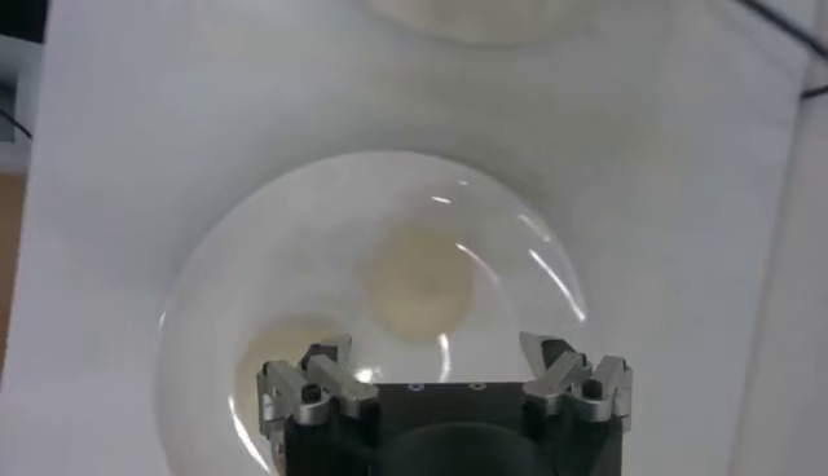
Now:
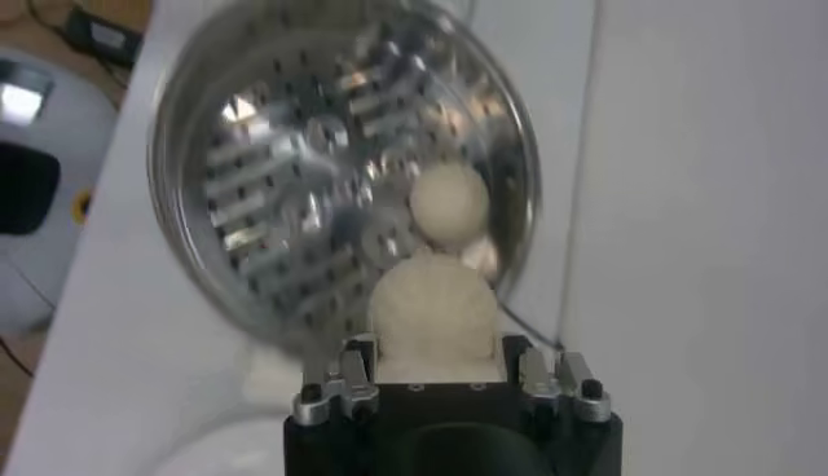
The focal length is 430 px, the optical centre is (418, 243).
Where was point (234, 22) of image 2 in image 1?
out of view
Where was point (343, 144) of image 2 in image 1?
out of view
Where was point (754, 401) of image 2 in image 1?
out of view
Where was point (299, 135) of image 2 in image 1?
out of view
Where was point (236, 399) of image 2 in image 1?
[339, 130]
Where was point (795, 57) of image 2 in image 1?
out of view
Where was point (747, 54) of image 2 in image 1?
out of view
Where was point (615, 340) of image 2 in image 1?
out of view
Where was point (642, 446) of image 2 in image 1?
out of view
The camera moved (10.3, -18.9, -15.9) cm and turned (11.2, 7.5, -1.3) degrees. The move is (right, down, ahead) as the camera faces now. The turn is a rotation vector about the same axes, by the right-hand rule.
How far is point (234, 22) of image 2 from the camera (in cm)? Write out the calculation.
Same point in image 1: out of view, so can't triangulate
Depth by eye ≈ 31.9 cm
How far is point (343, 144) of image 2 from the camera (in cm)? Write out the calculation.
Same point in image 1: out of view, so can't triangulate
Depth by eye ≈ 38.2 cm
